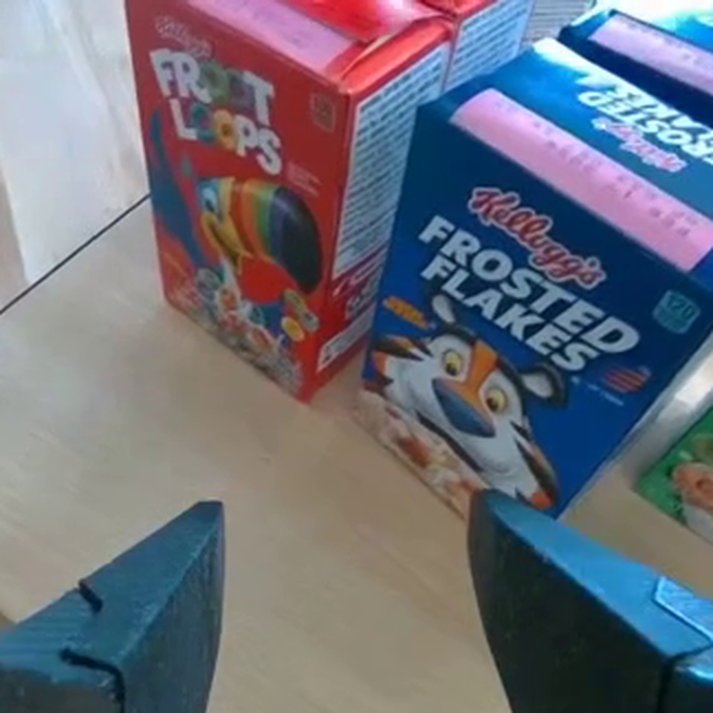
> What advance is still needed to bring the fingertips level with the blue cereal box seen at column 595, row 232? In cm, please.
4 centimetres
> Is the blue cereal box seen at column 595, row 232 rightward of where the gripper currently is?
yes
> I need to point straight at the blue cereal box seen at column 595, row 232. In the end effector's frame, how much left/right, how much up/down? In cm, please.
right 5 centimetres, up 4 centimetres
